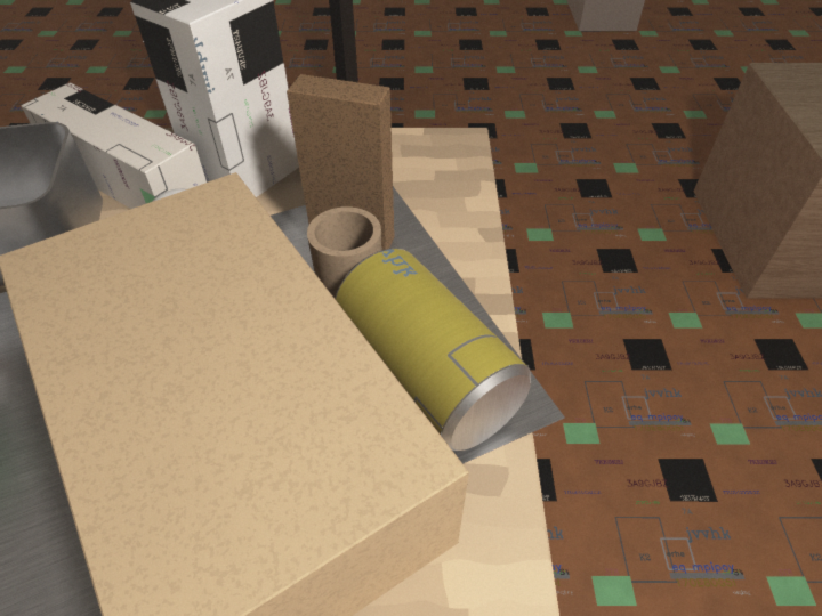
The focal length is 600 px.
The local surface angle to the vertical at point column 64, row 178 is 0 degrees.
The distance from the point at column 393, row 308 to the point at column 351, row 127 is 128 mm.
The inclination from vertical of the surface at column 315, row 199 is 0 degrees.
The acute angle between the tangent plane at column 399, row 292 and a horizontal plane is 11 degrees.
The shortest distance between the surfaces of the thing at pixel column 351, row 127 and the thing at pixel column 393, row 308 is 49 mm.
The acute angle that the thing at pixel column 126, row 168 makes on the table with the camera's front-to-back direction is 54 degrees.
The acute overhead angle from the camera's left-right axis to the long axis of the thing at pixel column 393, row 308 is 54 degrees.
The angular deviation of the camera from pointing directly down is 41 degrees.
